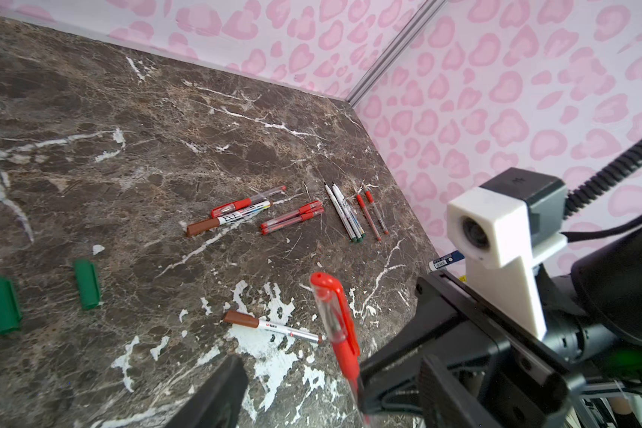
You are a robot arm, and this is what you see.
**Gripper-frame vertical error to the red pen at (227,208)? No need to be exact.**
Down 0.05 metres

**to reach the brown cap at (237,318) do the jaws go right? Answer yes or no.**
No

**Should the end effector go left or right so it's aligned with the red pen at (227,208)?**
Left

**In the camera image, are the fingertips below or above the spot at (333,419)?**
Above

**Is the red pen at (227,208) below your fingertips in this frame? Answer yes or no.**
No

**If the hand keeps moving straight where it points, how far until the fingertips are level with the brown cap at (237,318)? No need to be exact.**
0.16 metres

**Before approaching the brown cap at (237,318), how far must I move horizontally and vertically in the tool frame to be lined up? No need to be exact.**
Left 0.11 metres, down 0.14 metres

